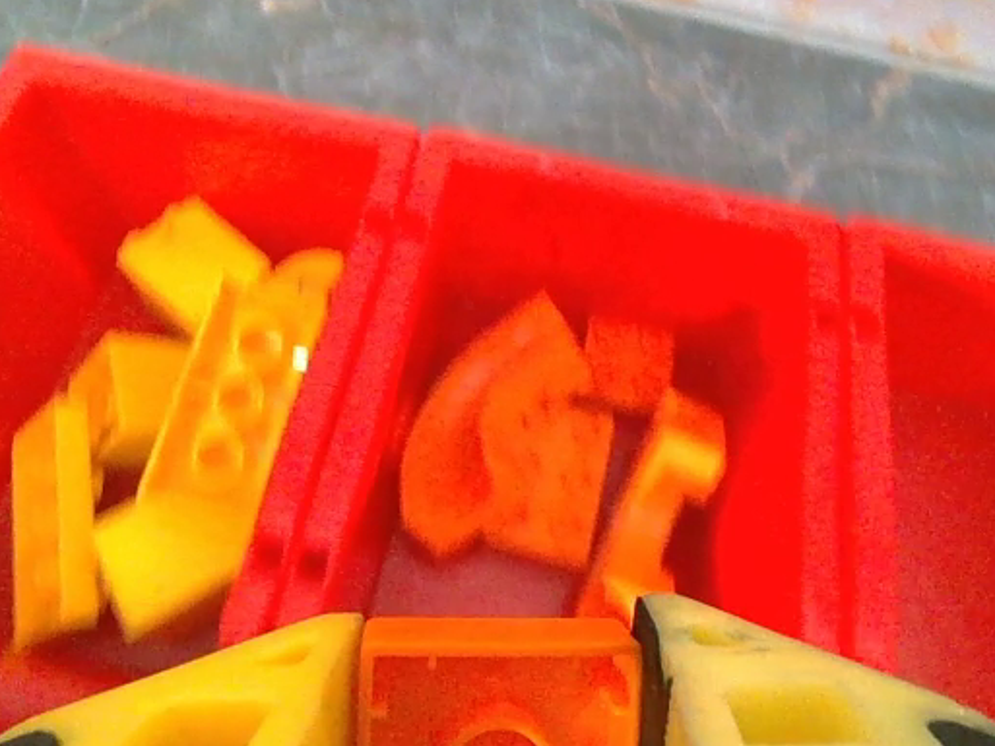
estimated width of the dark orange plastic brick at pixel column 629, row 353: 2.9 cm
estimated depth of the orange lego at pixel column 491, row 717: 7.9 cm
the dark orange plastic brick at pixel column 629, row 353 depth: 25.9 cm
